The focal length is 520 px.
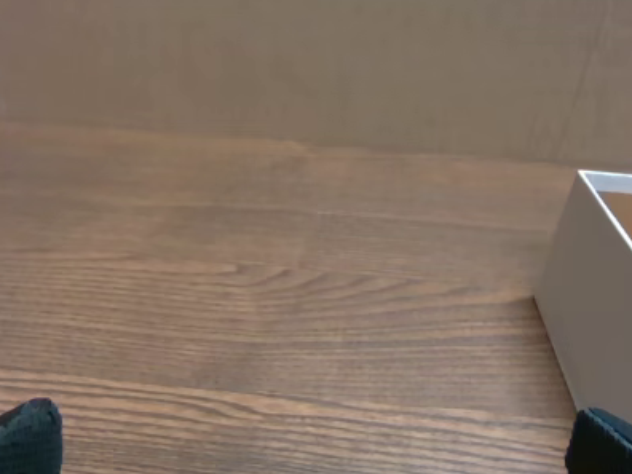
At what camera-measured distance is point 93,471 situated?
250 mm

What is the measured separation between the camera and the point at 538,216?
48.4 centimetres

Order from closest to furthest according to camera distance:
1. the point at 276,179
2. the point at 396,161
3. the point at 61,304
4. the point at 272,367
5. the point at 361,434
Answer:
the point at 361,434 → the point at 272,367 → the point at 61,304 → the point at 276,179 → the point at 396,161

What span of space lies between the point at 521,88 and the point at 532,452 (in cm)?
40.3

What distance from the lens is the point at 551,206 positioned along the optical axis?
19.72 inches

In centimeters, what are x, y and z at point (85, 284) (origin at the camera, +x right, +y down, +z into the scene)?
(-16.4, 3.4, 36.9)

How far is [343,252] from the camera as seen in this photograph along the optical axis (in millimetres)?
418

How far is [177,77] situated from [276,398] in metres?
0.404

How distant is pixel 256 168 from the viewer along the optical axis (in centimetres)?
54.0

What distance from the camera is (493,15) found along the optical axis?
511 mm

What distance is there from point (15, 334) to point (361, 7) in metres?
0.419

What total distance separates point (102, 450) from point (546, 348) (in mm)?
273

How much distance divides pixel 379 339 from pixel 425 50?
33.3 centimetres

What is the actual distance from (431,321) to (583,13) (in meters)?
0.365

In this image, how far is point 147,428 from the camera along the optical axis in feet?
0.894

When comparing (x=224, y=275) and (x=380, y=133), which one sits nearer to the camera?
(x=224, y=275)

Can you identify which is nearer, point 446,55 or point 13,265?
point 13,265

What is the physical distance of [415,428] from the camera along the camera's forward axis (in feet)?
0.920

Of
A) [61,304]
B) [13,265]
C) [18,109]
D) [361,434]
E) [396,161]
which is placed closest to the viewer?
[361,434]

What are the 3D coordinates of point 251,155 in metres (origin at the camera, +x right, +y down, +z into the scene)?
(-0.070, -0.088, 0.566)

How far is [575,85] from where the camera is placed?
54.4cm

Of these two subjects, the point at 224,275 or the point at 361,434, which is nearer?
the point at 361,434

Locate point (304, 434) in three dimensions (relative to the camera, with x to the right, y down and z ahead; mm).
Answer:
(-6, 105, 274)
